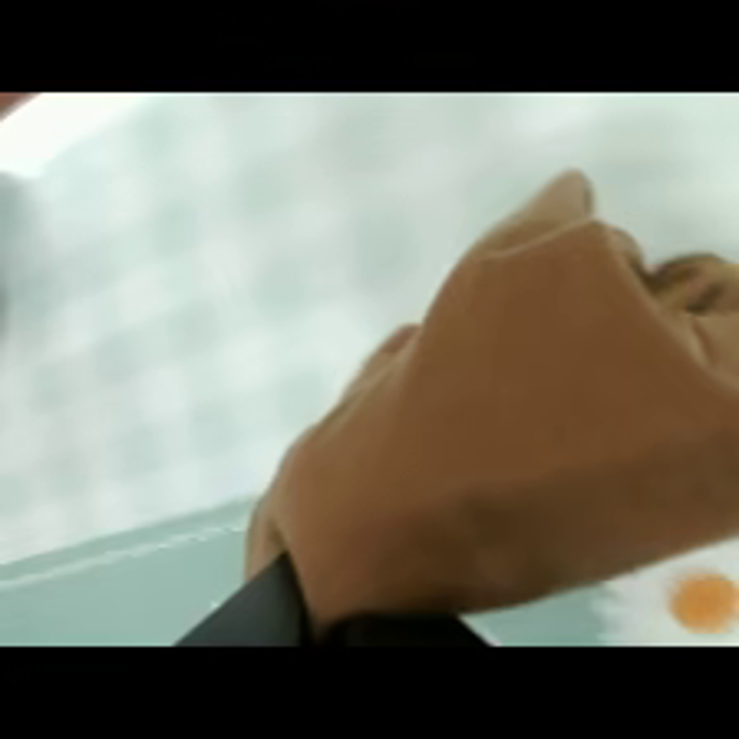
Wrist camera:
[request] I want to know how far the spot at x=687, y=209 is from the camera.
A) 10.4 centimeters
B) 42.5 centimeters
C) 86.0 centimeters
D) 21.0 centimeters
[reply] B) 42.5 centimeters
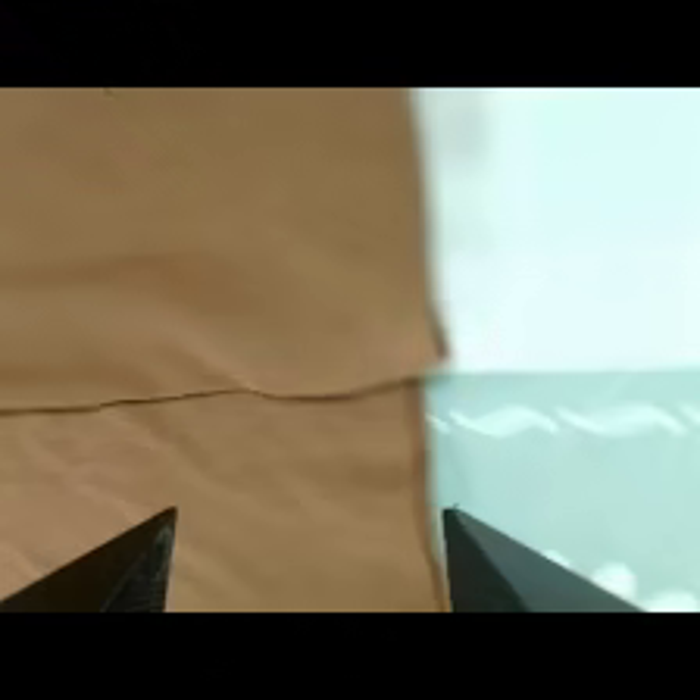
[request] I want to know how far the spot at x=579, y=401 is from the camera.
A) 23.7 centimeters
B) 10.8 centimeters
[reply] A) 23.7 centimeters
